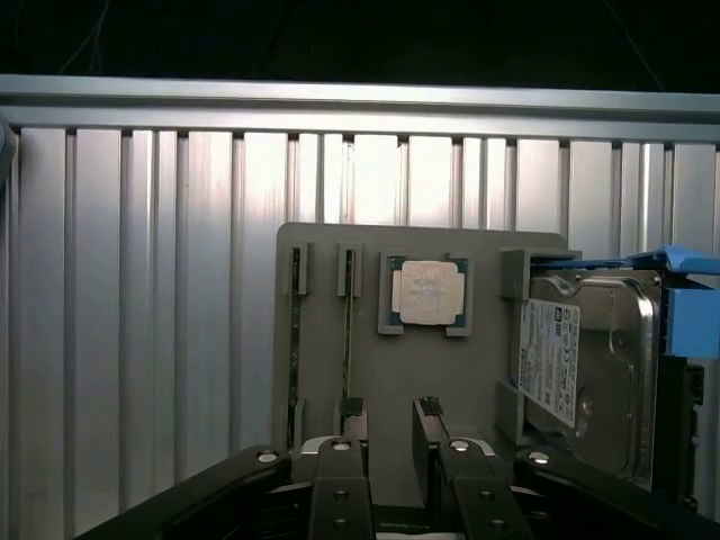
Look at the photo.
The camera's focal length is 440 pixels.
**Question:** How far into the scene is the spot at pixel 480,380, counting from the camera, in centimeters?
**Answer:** 31.5 centimeters

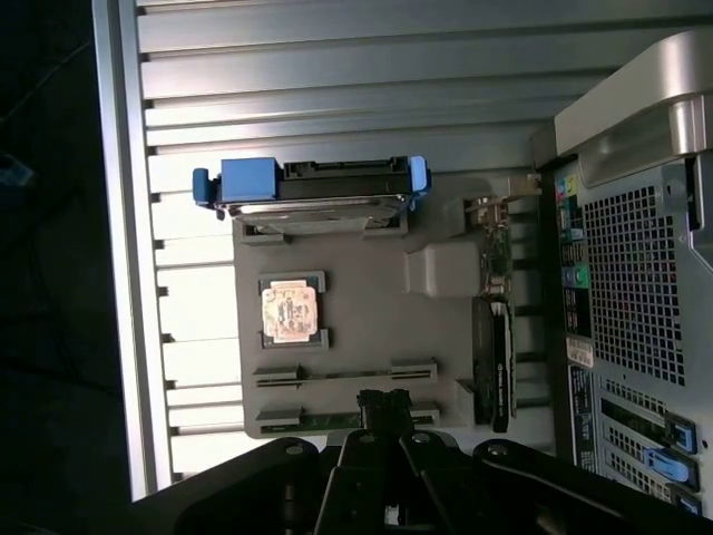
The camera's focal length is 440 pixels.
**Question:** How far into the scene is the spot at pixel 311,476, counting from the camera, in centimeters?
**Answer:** 9.9 centimeters

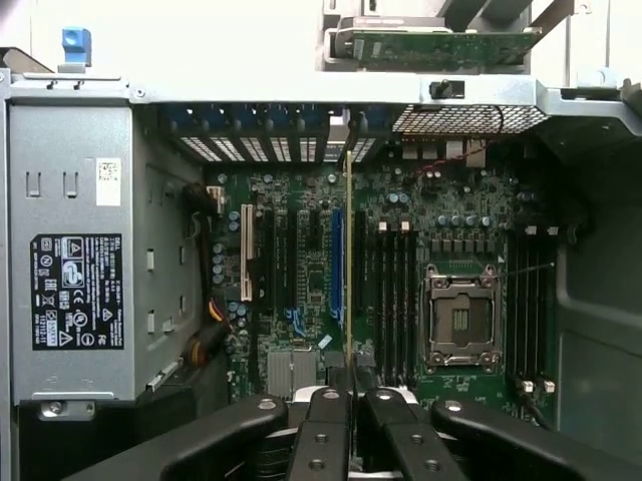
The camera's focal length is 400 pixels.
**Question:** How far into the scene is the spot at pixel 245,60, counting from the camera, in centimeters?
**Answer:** 37.6 centimeters

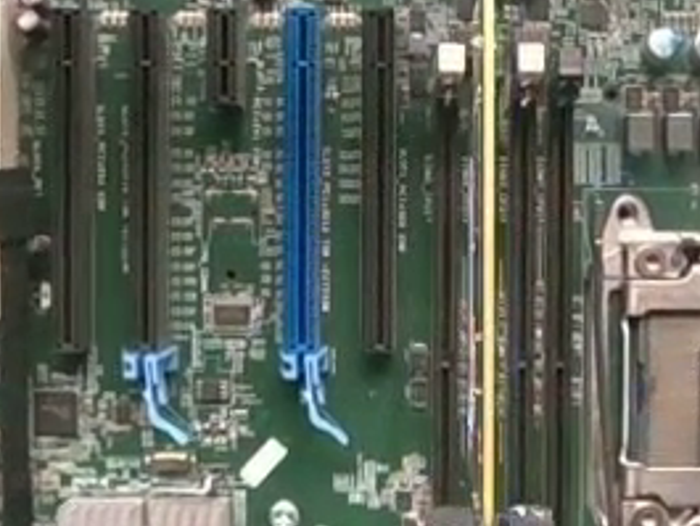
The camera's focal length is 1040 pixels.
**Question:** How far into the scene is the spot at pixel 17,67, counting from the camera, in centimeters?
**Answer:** 28.0 centimeters

